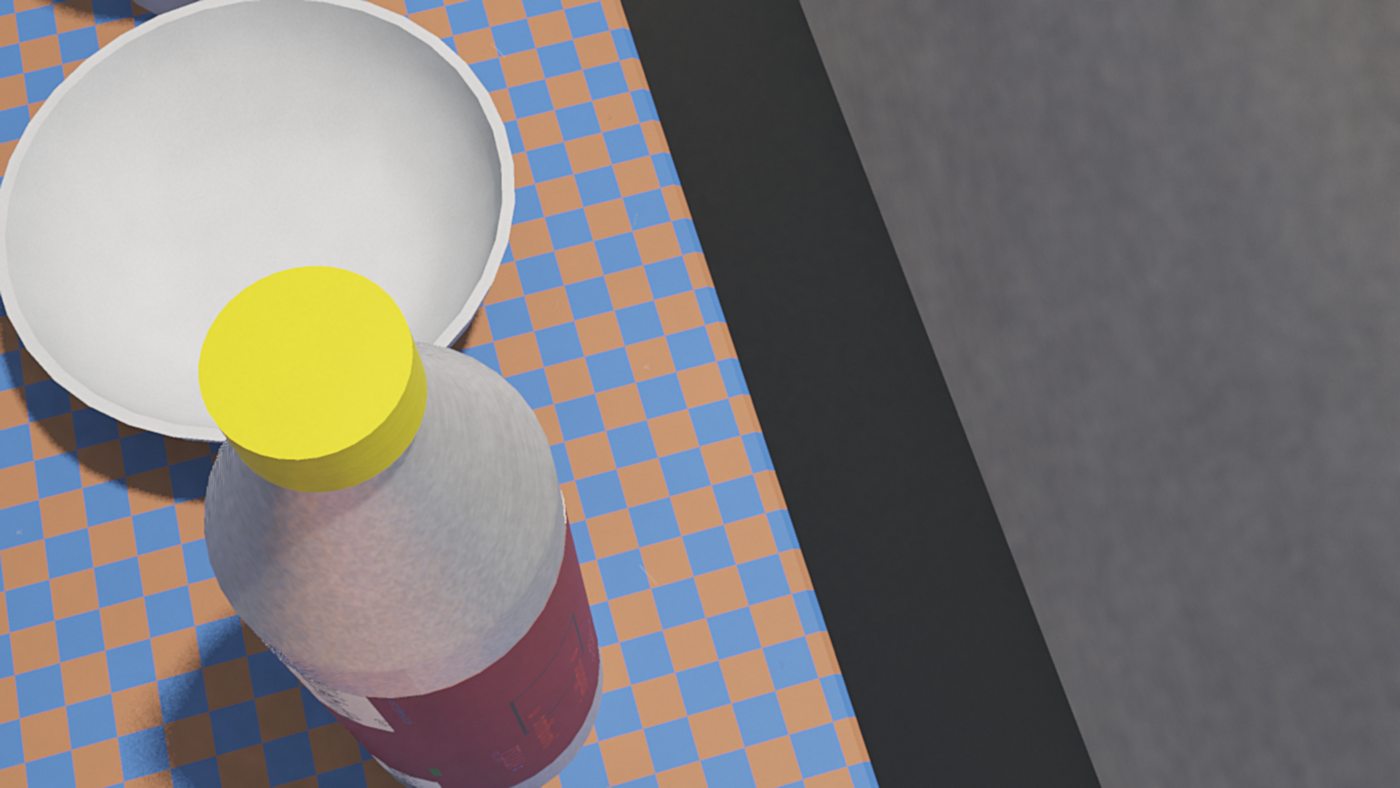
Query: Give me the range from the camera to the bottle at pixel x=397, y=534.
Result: About 24.8 centimetres.
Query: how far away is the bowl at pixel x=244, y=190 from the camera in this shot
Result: About 44.8 centimetres.
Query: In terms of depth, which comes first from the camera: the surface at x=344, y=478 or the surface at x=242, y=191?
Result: The surface at x=344, y=478.
